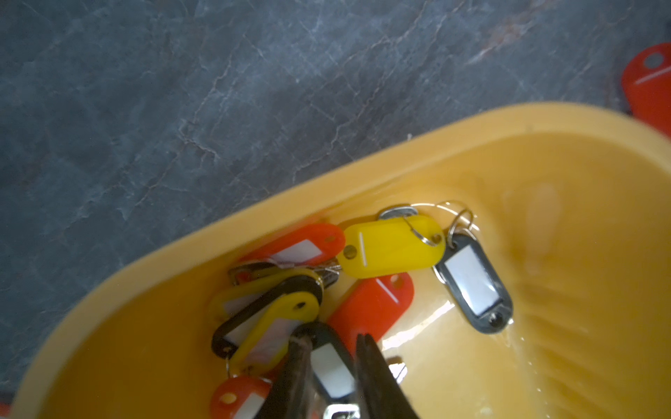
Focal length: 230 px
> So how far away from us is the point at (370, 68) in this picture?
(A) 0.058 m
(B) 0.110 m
(B) 0.110 m
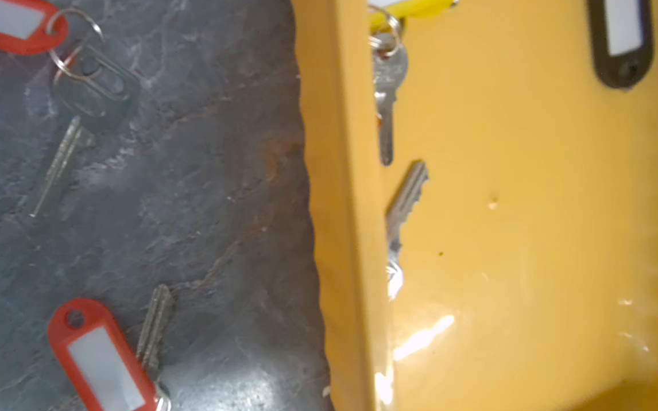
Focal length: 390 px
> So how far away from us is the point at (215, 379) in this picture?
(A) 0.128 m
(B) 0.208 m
(A) 0.128 m
